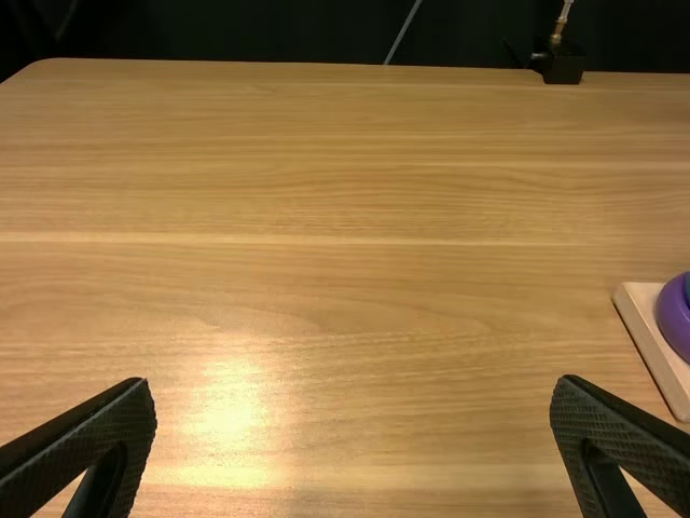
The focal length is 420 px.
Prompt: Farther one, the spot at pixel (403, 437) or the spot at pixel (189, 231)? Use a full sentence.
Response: Of the spot at pixel (403, 437) and the spot at pixel (189, 231), the camera is farther from the spot at pixel (189, 231).

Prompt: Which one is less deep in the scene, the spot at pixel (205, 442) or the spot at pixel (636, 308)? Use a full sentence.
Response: Of the spot at pixel (205, 442) and the spot at pixel (636, 308), the lower depth value goes to the spot at pixel (205, 442).

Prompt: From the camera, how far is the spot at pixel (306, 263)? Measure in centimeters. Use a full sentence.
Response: The range from the camera to the spot at pixel (306, 263) is 29.3 cm.

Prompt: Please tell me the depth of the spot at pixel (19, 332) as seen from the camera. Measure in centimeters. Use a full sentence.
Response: From the viewpoint of this photo, the spot at pixel (19, 332) is 24.5 cm away.

